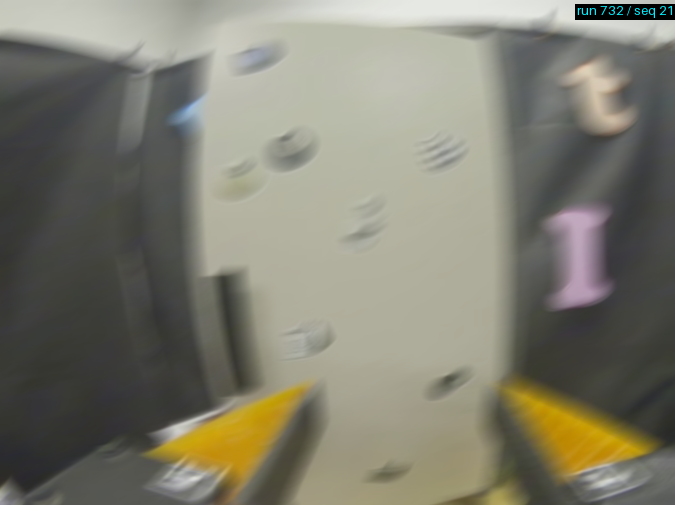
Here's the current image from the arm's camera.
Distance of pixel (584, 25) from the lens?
81.7cm
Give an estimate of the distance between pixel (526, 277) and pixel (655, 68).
96.0cm
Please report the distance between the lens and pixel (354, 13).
109.0cm
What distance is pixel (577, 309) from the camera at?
84.7cm
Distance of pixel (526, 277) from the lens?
87.8cm
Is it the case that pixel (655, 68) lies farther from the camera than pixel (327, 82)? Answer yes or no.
yes
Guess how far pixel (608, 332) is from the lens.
82.3cm
